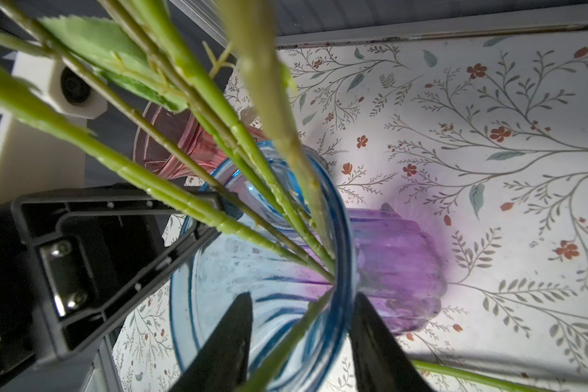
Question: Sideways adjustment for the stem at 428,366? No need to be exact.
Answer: Right: 12 cm

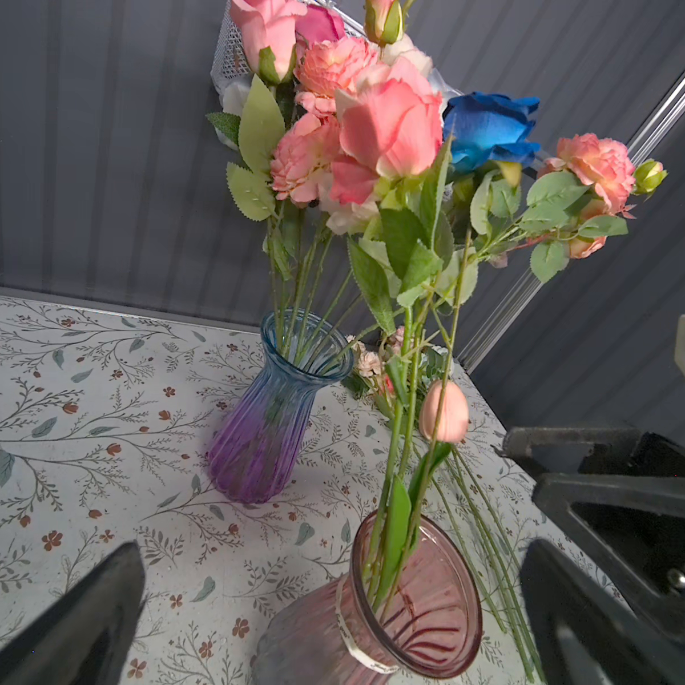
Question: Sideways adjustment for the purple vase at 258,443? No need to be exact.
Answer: Left: 8 cm

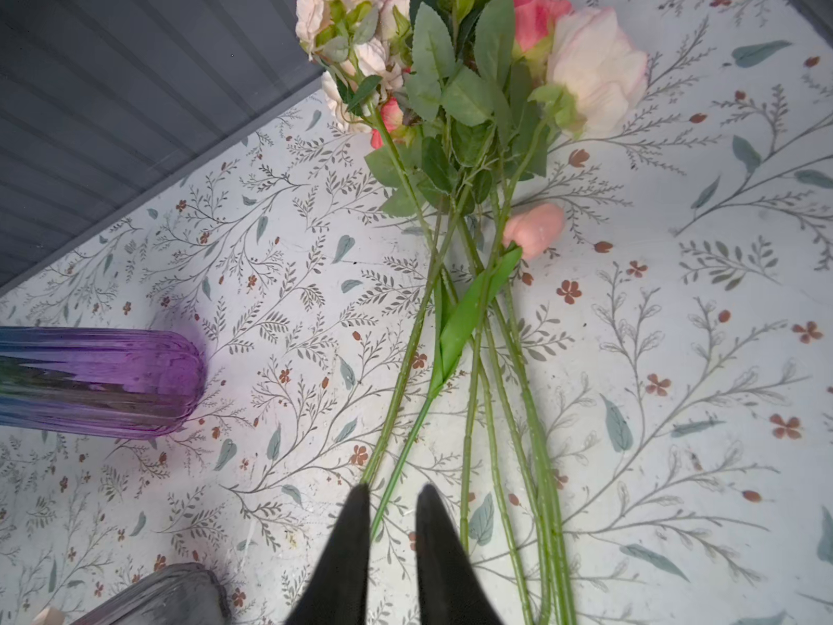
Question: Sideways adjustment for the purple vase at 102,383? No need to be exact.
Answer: Left: 25 cm

